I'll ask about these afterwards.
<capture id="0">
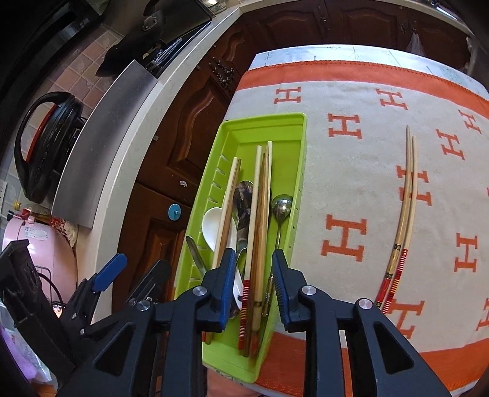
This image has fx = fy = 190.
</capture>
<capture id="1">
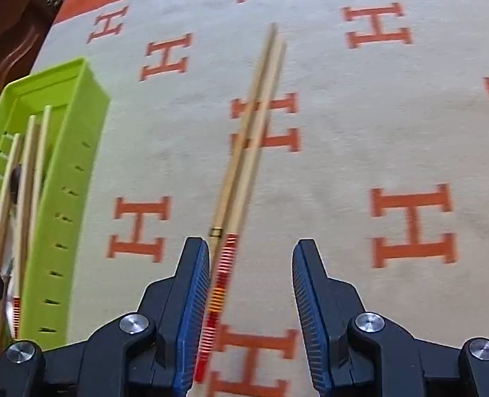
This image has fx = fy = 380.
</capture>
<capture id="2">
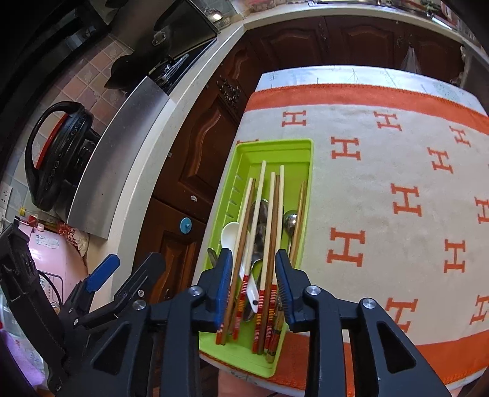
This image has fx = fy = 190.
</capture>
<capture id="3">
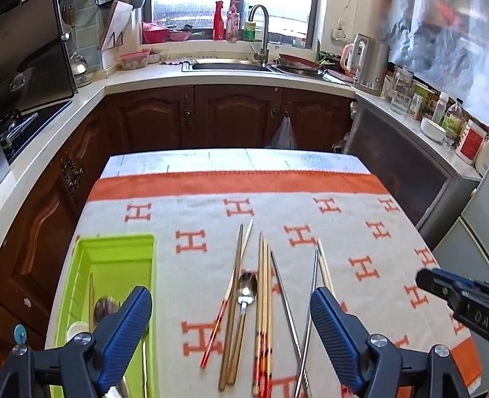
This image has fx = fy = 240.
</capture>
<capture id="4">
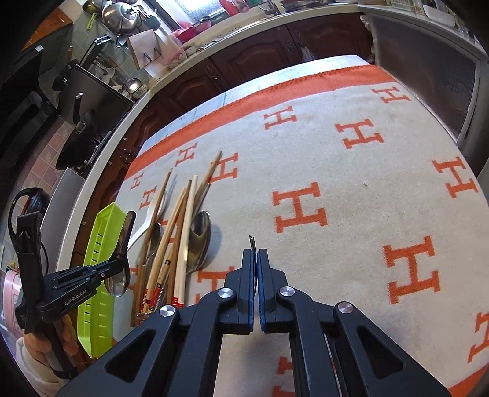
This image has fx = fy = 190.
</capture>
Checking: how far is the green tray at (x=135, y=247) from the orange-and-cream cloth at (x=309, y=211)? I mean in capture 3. 304 mm
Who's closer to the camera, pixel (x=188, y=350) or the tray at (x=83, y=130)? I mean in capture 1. Pixel (x=188, y=350)
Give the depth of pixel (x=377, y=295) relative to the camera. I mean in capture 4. 103 mm
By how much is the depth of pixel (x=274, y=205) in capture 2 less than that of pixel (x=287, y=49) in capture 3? 1080 mm
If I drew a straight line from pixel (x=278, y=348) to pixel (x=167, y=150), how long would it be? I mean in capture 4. 406 mm
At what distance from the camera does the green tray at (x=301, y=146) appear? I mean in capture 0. 181 mm
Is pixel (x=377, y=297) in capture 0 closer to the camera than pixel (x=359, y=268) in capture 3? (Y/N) Y
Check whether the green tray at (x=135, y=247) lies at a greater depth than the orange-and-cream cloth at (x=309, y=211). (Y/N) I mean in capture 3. N
